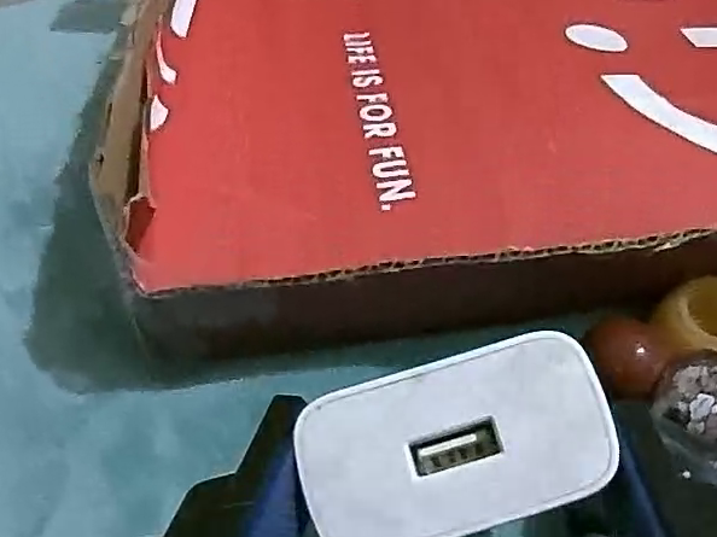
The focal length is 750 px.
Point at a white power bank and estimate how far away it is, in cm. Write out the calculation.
Location: (497, 435)
Endpoints: (303, 493), (606, 401)
Size in pixels = sqrt((606 - 303)^2 + (493 - 401)^2) = 317 px
True size ≈ 4.5 cm
Distance from the camera = focal length * true size / size in pixels = 750 * 4.5 / 317 = 10.6 cm
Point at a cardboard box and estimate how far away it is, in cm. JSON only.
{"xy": [505, 36], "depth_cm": 35.6}
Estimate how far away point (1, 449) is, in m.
0.173
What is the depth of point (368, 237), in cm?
24.2
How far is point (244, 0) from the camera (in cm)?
33.3
